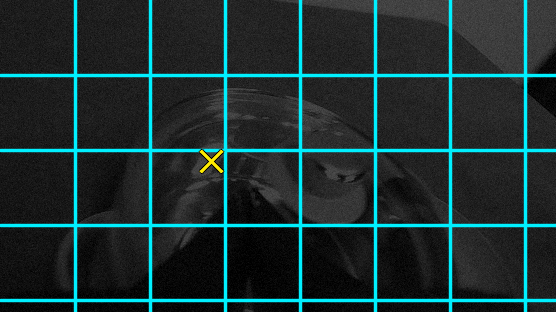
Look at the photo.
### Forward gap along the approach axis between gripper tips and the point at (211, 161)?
Roughly 21.5 cm.

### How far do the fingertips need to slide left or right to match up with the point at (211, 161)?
Just about 2.9 cm to the left.

